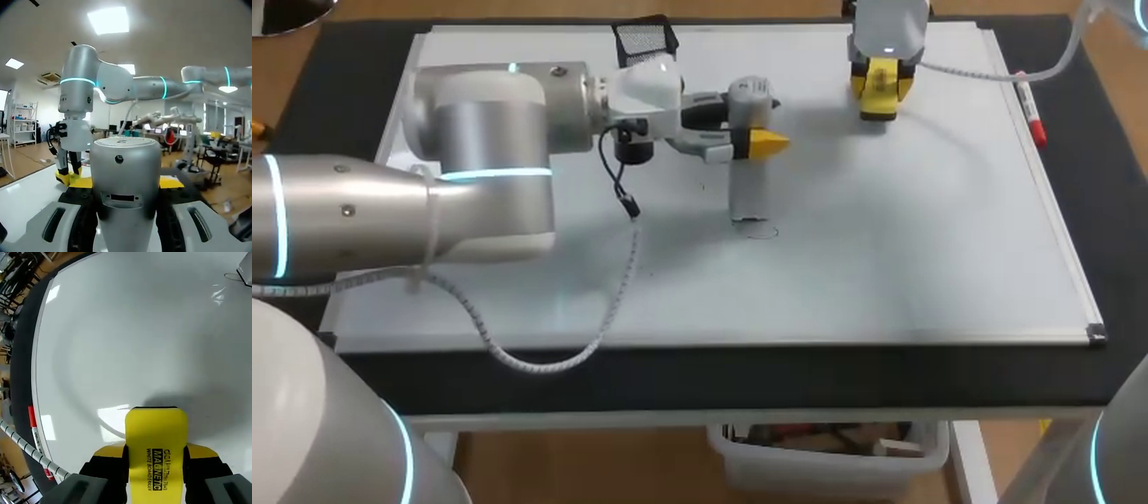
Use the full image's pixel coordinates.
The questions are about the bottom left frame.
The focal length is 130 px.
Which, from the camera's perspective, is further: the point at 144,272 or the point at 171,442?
the point at 144,272

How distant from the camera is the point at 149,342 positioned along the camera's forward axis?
14.9cm

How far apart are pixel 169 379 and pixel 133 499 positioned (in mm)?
127

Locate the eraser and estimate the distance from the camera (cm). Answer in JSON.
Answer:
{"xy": [156, 453], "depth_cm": 8.6}

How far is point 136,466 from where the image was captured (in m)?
0.088

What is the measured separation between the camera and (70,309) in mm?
194

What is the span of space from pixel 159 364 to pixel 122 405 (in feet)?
0.201

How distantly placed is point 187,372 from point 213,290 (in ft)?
0.443

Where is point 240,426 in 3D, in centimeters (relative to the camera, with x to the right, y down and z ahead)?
(13.3, 5.8, 10.7)

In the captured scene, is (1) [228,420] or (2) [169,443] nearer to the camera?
(2) [169,443]

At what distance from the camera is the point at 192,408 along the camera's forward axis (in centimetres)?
12.8

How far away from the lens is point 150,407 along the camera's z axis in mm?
105

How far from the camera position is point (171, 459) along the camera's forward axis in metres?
0.082

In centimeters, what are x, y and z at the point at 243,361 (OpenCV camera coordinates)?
(13.7, -2.4, 11.5)

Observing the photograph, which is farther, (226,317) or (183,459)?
(226,317)

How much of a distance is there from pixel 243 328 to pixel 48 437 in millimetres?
332

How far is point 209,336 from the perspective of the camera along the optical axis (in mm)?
130

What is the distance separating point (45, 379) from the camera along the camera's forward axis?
190mm
